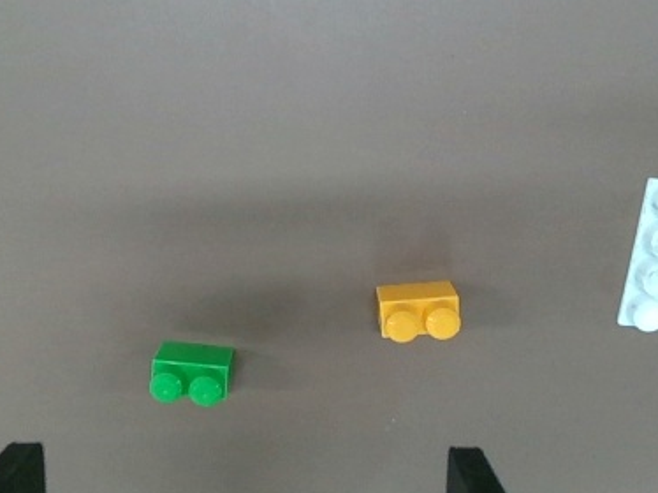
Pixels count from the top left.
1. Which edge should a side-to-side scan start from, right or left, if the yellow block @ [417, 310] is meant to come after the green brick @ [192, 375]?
Left.
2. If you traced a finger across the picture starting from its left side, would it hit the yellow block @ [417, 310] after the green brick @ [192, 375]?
Yes.
